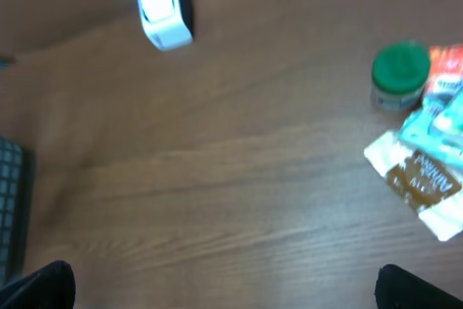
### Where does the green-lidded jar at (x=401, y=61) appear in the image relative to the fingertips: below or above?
above

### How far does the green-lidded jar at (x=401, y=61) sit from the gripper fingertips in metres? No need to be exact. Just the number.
0.39

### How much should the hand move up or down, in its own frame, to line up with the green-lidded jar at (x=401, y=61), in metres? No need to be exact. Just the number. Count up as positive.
0.04

